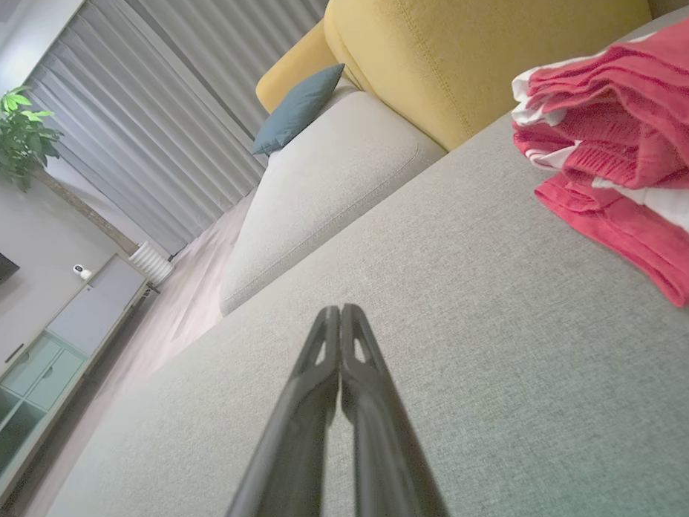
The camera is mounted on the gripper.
Tell me if the surface at (x=649, y=171) is nearer to the camera than 9 cm. (Y/N)
=> N
Give the depth of the surface at (x=29, y=33) relative to the camera. Answer in a sentence.
=> The range from the camera to the surface at (x=29, y=33) is 309.6 cm.
Depth check: is the surface at (x=242, y=375) in front of the surface at (x=105, y=38) from the camera's point of view? (Y/N)
=> Y
The surface at (x=34, y=414) closer than the surface at (x=675, y=75)? (Y/N)
=> N
In the actual world, the surface at (x=242, y=375) is how far from the surface at (x=675, y=75)? Answer in a sentence.
=> The distance separating the surface at (x=242, y=375) and the surface at (x=675, y=75) is roughly 36.7 cm.
I'm wondering how far the surface at (x=29, y=33) is from the surface at (x=649, y=171). Answer in a sentence.
=> distance from the surface at (x=649, y=171) to the surface at (x=29, y=33) is roughly 450.0 cm
Could you estimate how far the surface at (x=572, y=176) is from the camera? Answer in a sentence.
=> The distance from the camera to the surface at (x=572, y=176) is 21.5 cm.
